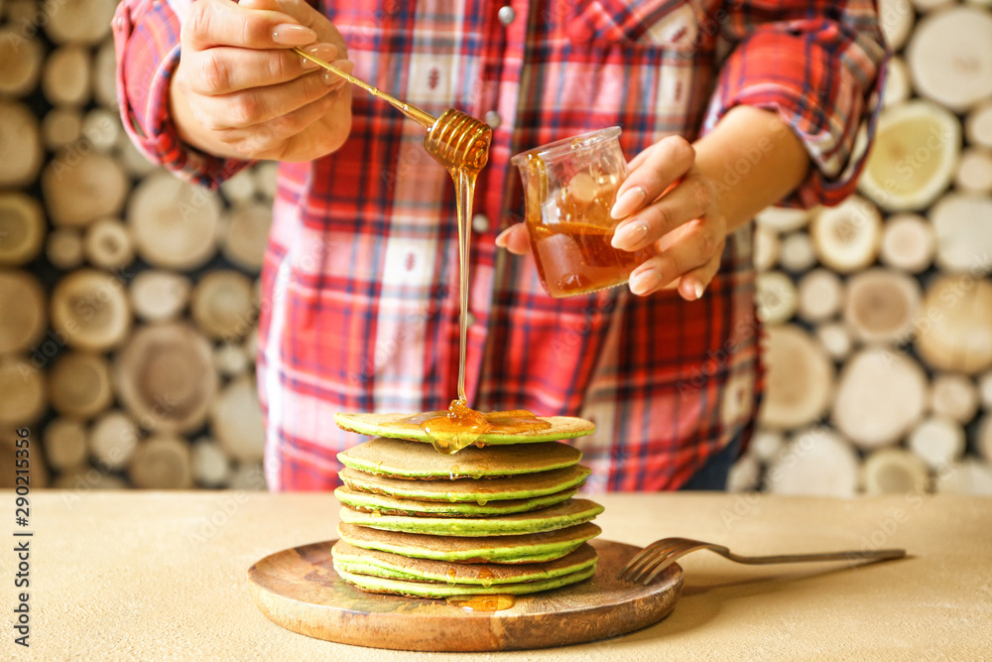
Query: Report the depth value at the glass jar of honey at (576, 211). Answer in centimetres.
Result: 72.7 cm
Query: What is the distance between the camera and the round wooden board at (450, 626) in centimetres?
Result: 62.9 cm
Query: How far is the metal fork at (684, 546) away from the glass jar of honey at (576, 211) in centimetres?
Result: 18.0 cm
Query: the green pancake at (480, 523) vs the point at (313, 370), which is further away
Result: The point at (313, 370)
